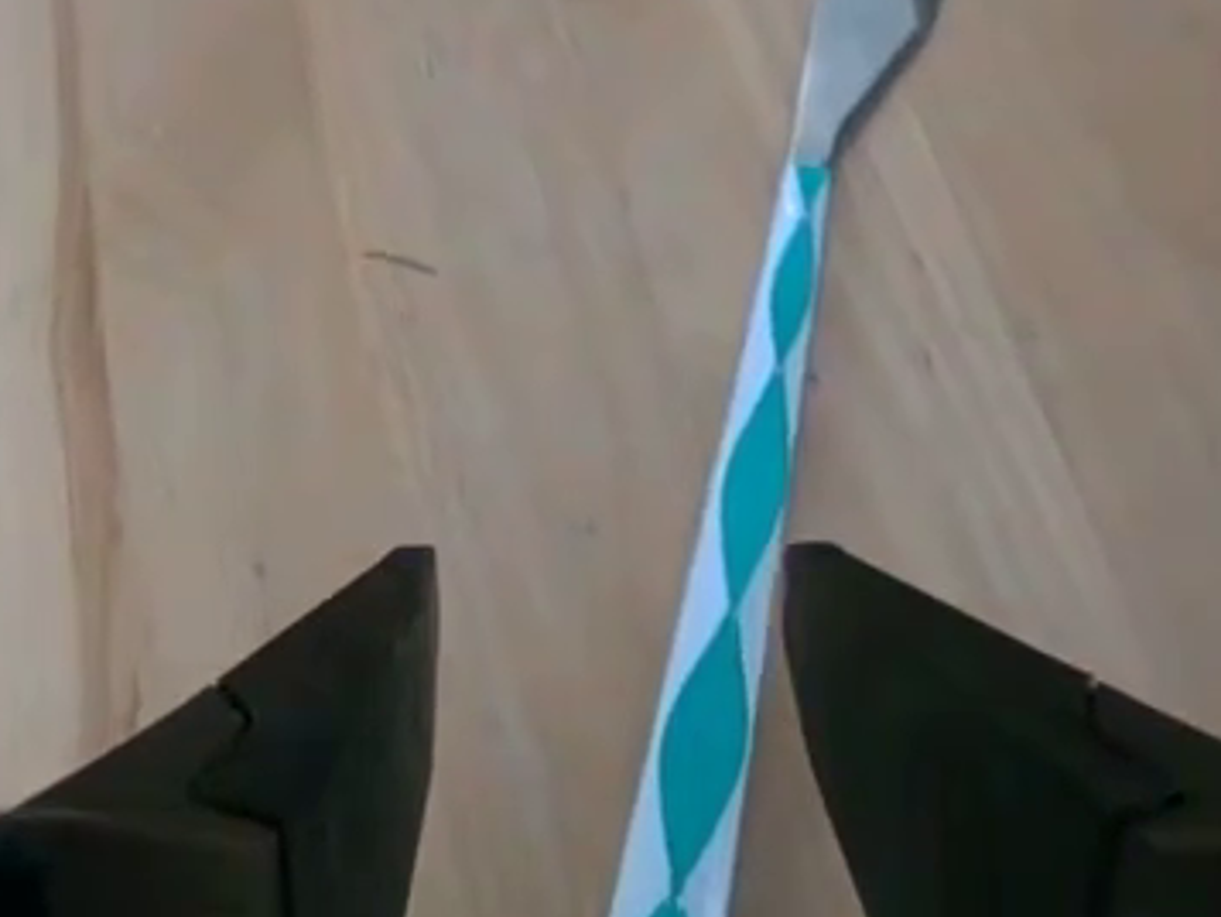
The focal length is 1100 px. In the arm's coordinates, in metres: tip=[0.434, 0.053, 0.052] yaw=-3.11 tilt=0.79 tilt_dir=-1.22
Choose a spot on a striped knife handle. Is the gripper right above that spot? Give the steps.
Striped knife handle: at (719, 703)
Spot straight below the gripper: (672, 647)
Gap right in the picture ≈ 0.006 m
Gap up in the picture ≈ -0.007 m
Picture right, in the arm's axes = (cos(yaw), sin(yaw)) = (cos(-3.11), sin(-3.11)) = (-1.000, -0.032)
Picture up, in the arm's axes = (-sin(yaw), cos(yaw)) = (0.032, -1.000)
Move = gap right × picture right + gap up × picture up = 0.006 × (-1.000, -0.032) + (-0.007) × (0.032, -1.000) = (-0.006, 0.007) m
New position = tip + move = (0.434, 0.053) + (-0.006, 0.007) = (0.428, 0.060) m
Distance to move = √((-0.006)² + 0.007²) = 0.009 m
Lined up (within 0.02 m)? 0.009 < 0.02, so yes
